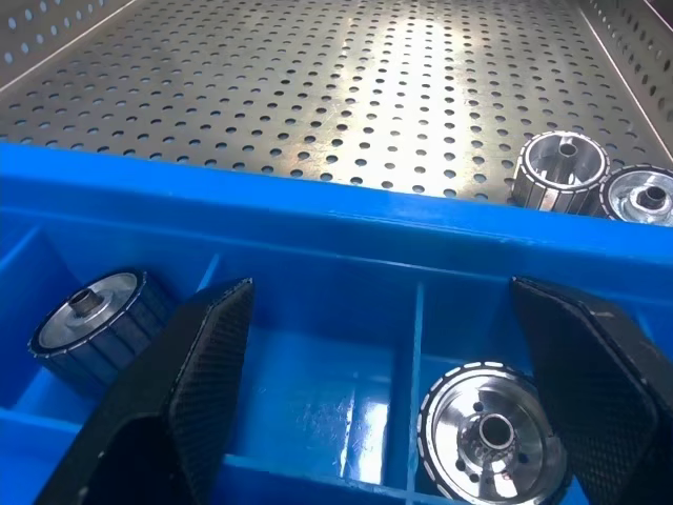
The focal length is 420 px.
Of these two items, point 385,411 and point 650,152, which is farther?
point 650,152

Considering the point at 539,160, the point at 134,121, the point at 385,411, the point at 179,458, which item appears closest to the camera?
the point at 179,458

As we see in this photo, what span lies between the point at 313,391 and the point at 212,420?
7.6cm

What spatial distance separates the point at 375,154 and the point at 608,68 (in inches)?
9.03

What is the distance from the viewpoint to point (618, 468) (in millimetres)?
63

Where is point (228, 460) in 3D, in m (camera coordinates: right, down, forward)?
(-0.022, 0.041, 0.083)

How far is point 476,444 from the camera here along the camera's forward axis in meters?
0.103

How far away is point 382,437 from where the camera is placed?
0.444 ft

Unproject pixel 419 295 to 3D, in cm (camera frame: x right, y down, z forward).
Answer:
(2.3, 1.1, 11.4)

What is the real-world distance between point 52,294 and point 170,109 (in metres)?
0.160

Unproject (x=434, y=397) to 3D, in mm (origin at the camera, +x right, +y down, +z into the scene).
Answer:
(26, 38, 111)

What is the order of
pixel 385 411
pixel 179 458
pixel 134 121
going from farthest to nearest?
pixel 134 121 > pixel 385 411 > pixel 179 458

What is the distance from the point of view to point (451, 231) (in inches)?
3.84

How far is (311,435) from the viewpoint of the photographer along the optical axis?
136mm

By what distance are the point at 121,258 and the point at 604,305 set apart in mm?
126

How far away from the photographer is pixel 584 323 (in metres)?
0.073

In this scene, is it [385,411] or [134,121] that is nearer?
[385,411]

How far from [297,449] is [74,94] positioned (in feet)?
0.886

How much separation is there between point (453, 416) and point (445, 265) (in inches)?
1.60

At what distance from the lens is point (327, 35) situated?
1.071ft

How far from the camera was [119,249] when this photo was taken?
0.401ft

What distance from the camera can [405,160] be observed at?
22.7 cm

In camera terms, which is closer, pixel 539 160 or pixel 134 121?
pixel 539 160
